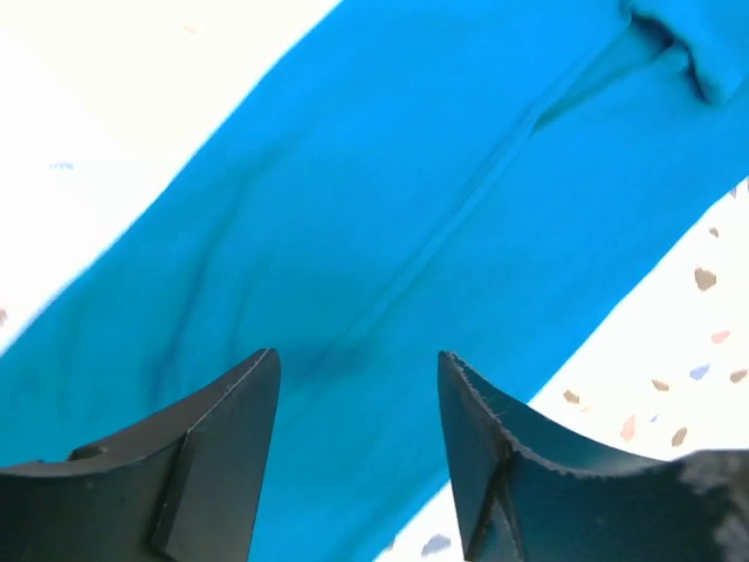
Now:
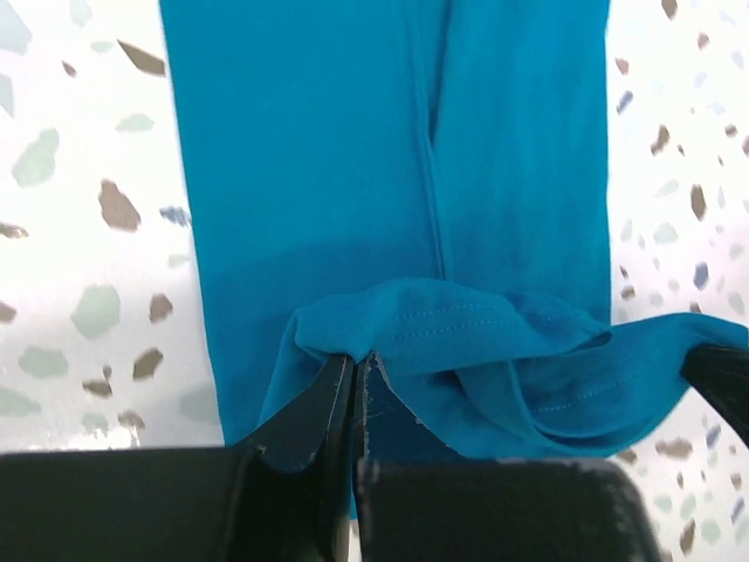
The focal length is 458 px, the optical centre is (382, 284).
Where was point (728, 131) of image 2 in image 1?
out of view
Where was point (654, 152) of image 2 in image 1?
out of view
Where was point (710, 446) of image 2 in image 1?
out of view
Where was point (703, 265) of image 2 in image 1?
out of view
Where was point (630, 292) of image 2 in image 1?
out of view
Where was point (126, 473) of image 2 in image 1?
on the gripper
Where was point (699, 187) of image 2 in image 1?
out of view
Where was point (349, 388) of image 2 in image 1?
on the gripper
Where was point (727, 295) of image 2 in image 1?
out of view
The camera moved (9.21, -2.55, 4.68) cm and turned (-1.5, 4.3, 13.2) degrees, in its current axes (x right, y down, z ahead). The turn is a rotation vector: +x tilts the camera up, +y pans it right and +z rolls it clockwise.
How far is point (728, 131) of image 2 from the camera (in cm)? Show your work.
In image 1: out of view, so can't triangulate
Estimated depth ~ 28.4 cm
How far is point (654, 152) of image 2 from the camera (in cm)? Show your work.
In image 1: out of view, so can't triangulate
Estimated depth ~ 26.4 cm
